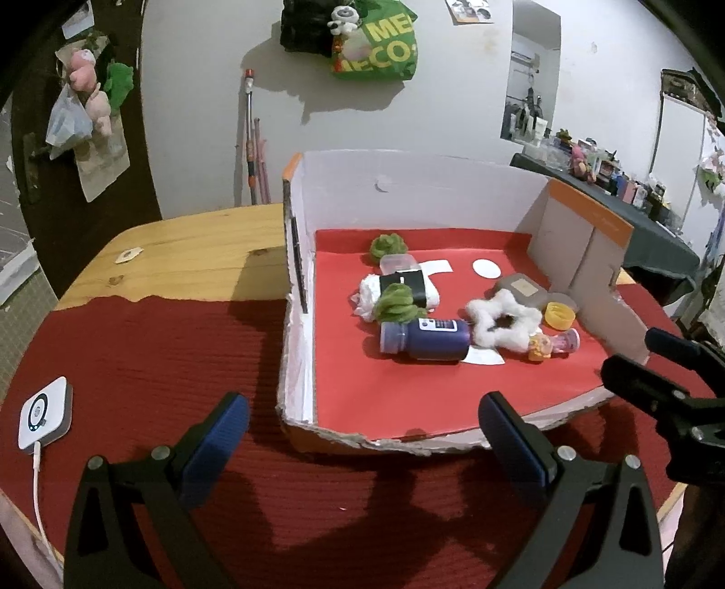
[request] How far does the spot at pixel (505, 354) sit from the spot at pixel (330, 536) in centimetres? Leave out the unit.
[reply] 17.1
[request] In this picture, how far from the camera is the spot at pixel (465, 520) in centimetres? Leave out the unit.
[reply] 10.8
[request] Roughly how far is the spot at pixel (246, 173) from the spot at pixel (235, 266) in the actual scene in centimetres? Leave out the unit.
[reply] 109.7
[request] Give me the depth of the spot at pixel (505, 354). Measure in centimetres. Leave out the unit.
[reply] 19.0
[request] Compute the norm of the vector from the spot at pixel (217, 246) to the spot at pixel (378, 180). Measure in centimetres. Leave out the unit.
[reply] 21.8
[request] Along the viewing direction, how far away is the spot at pixel (246, 173) in centimetres? Leave out the unit.
[reply] 109.9
[request] What's the camera depth reading for the spot at pixel (330, 536) in centimetres? Leave out the unit.
[reply] 10.4
